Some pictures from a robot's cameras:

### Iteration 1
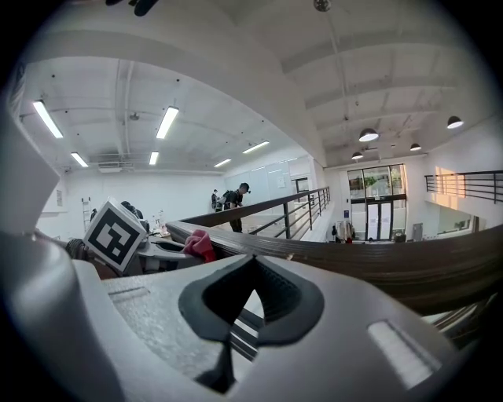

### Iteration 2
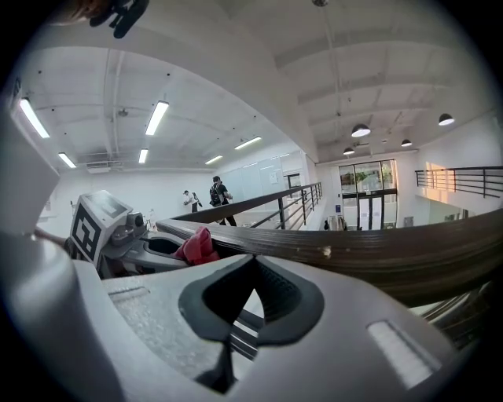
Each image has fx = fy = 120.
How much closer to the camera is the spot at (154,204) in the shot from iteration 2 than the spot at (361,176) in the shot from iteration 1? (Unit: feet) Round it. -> 3
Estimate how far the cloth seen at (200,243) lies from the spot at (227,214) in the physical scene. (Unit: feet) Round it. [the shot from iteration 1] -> 2
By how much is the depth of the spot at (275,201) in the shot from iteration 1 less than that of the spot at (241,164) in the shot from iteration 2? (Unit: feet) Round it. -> 15
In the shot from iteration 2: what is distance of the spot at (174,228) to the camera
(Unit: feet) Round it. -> 1
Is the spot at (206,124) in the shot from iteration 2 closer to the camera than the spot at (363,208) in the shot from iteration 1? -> Yep.
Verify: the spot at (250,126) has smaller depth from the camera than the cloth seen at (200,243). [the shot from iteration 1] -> Nope.
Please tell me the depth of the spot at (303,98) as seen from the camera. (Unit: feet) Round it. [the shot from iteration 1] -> 9
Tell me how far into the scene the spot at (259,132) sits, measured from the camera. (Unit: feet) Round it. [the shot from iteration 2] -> 15
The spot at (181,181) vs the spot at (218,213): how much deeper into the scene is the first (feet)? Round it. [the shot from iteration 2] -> 16
